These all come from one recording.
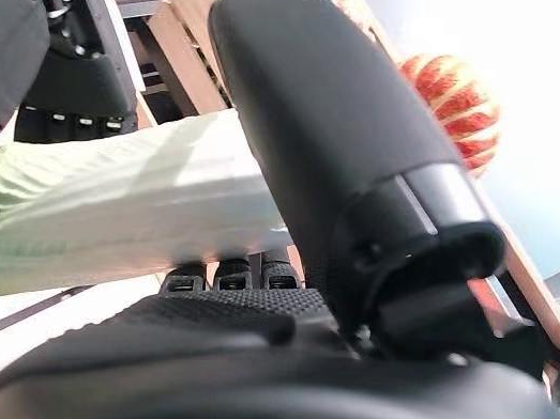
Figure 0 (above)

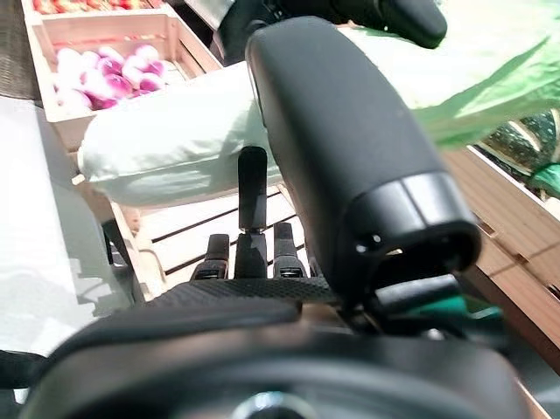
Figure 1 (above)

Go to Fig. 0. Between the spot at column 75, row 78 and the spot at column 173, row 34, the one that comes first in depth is the spot at column 75, row 78.
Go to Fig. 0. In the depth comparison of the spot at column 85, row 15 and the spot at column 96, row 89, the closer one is the spot at column 85, row 15.
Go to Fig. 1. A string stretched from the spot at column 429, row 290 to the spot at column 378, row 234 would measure 0.018 meters.
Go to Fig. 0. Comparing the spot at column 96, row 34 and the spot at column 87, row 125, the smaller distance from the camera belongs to the spot at column 96, row 34.
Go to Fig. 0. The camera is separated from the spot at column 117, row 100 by 0.199 meters.
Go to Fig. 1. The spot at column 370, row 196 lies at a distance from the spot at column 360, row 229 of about 0.007 meters.
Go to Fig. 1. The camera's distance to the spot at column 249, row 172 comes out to 0.118 meters.
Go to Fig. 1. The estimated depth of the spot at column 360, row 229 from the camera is 0.052 meters.
